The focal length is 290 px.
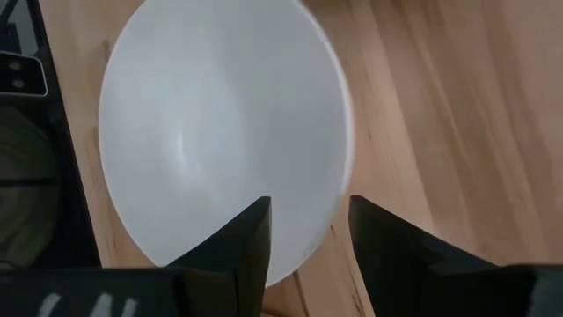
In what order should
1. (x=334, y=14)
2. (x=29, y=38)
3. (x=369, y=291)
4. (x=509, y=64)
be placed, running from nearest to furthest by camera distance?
(x=369, y=291)
(x=509, y=64)
(x=334, y=14)
(x=29, y=38)

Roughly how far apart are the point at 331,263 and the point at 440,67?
0.126m

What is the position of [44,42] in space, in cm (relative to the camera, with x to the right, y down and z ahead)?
(-25.8, -12.3, 30.2)

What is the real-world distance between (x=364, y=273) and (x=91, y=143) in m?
0.293

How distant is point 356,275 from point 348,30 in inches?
5.61

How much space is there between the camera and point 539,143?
0.127 metres

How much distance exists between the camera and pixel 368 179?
0.162m

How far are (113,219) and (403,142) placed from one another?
0.871 feet

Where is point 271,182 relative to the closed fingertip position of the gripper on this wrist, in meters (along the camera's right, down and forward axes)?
(-0.019, -0.004, 0.066)

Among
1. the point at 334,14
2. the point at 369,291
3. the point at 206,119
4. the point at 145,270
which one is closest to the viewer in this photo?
the point at 145,270

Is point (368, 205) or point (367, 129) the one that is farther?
point (367, 129)

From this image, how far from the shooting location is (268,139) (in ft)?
0.576

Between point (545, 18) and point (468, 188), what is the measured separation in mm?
81

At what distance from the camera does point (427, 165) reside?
14.8cm

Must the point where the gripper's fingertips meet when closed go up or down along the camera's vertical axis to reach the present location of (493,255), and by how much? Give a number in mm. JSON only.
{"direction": "down", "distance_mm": 29}

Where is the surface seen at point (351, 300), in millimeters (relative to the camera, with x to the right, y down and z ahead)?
(40, 86, 171)

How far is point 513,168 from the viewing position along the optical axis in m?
0.132

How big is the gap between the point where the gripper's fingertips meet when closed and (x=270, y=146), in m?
0.073

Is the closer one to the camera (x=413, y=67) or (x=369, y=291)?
(x=369, y=291)

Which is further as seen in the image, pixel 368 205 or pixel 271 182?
pixel 271 182

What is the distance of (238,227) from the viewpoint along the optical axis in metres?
0.077

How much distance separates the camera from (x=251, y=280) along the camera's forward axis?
70 mm

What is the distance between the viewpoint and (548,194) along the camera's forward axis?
0.127 meters

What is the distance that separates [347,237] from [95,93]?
0.873 ft

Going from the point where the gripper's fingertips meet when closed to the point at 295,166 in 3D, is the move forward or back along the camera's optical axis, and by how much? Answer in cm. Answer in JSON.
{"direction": "forward", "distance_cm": 5.6}

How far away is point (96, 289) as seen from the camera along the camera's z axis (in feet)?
0.114

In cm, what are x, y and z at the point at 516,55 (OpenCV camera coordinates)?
(10.6, -4.7, 12.9)
